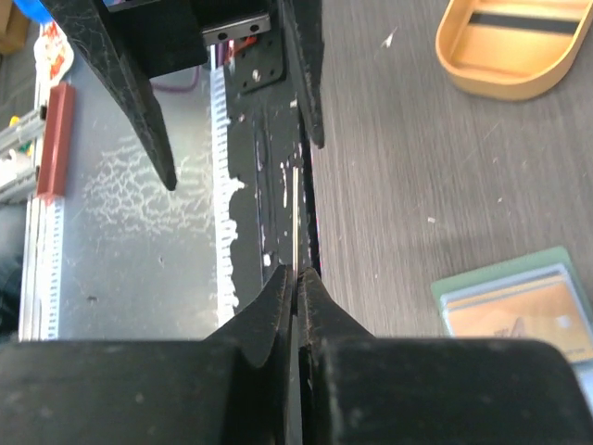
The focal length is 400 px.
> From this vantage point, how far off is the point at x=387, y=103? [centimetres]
39.5 cm
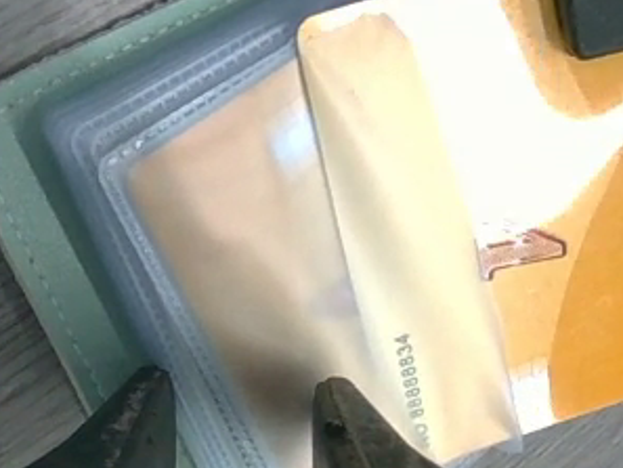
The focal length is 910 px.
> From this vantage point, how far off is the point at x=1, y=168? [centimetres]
12.8 cm
